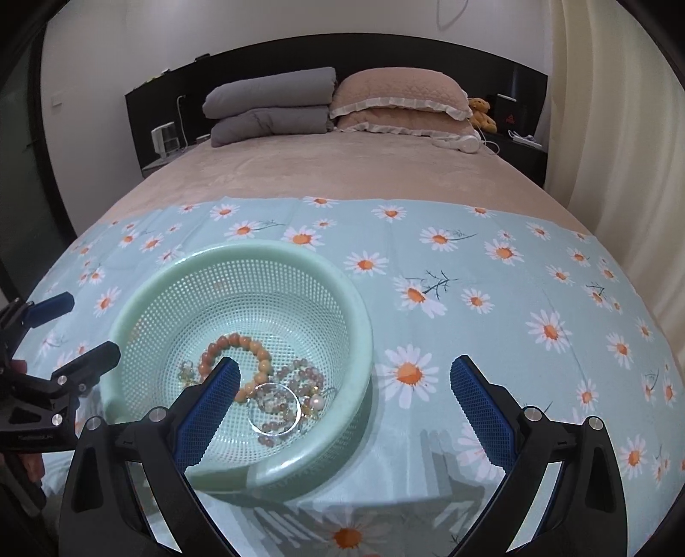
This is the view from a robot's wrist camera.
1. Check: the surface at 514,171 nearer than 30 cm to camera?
No
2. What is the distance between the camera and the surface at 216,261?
23.1 cm
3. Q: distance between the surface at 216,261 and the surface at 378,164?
55.1 cm
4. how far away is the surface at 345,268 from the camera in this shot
31.9 cm
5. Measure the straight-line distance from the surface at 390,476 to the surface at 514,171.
97.6 cm
